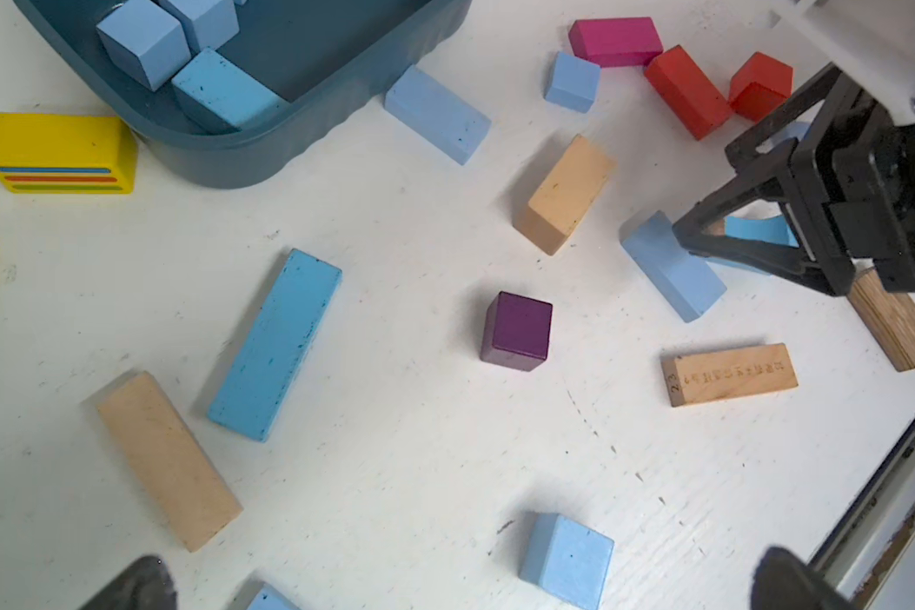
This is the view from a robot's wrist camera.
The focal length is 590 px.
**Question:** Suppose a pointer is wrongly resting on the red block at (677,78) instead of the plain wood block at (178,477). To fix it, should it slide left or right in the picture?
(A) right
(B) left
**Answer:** B

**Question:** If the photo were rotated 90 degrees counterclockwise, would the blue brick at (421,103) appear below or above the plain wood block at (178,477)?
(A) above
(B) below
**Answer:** A

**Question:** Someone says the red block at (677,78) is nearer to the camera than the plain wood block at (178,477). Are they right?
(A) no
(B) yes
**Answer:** A

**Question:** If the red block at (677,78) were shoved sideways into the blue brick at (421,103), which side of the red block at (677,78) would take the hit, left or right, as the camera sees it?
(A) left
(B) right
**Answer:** A

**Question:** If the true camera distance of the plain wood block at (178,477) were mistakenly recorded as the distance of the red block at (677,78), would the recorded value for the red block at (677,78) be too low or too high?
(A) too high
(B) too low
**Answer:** B

